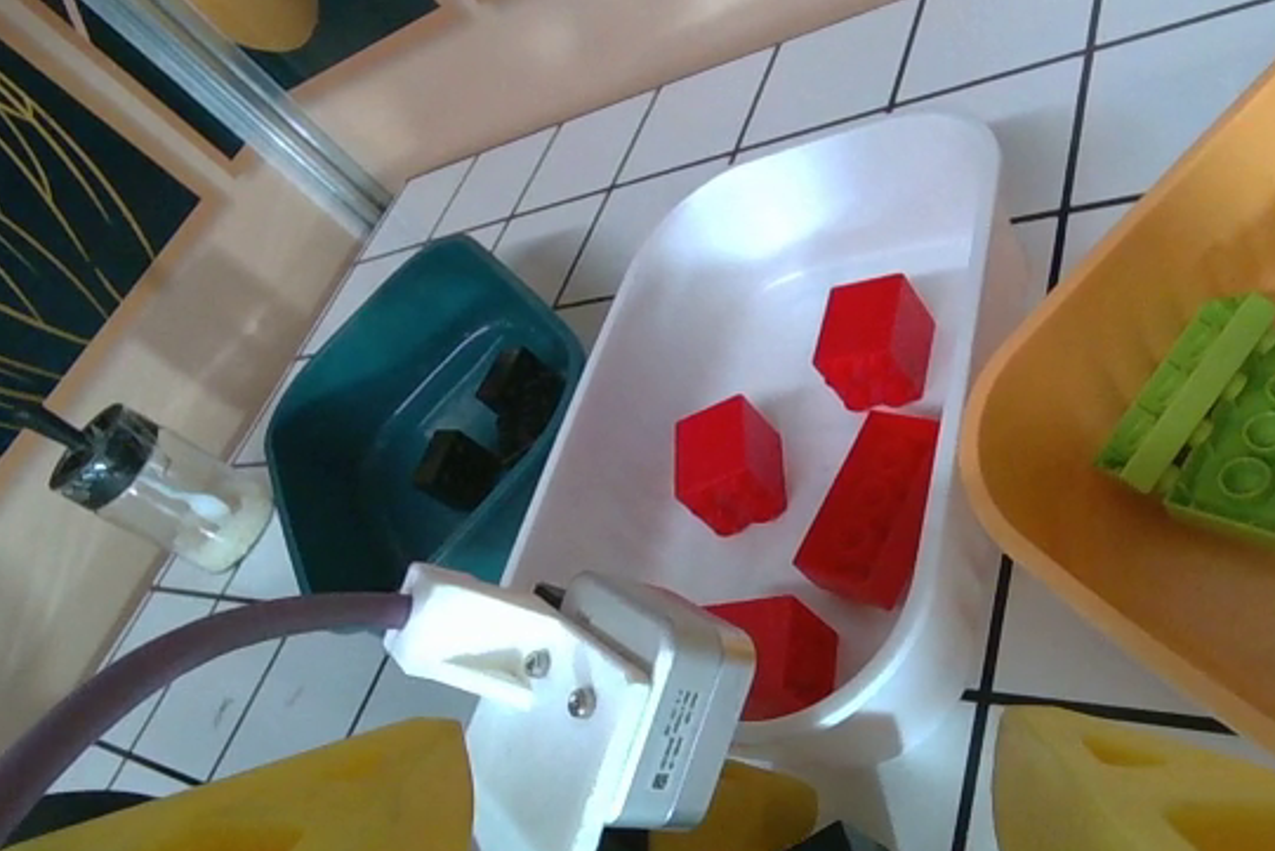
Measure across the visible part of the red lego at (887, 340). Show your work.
Physical span ≈ 4.6 cm
Opposite edges: (817, 352), (931, 334)
Apparent span = √((931 − 817)² + (352 − 334)²) = 115 px
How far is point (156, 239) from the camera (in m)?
0.739
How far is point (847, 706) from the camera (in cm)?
23.1
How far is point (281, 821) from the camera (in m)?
0.070
